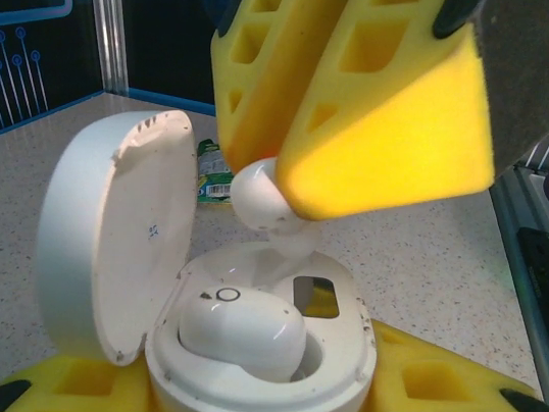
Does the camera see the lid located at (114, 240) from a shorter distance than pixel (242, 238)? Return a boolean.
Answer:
true
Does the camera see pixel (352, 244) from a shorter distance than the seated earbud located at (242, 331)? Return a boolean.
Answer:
false
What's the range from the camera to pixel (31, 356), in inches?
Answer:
11.2 in
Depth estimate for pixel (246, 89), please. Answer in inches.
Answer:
3.3 in
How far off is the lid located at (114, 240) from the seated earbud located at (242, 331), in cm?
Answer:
2.3 cm
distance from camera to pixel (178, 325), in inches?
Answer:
2.6 in
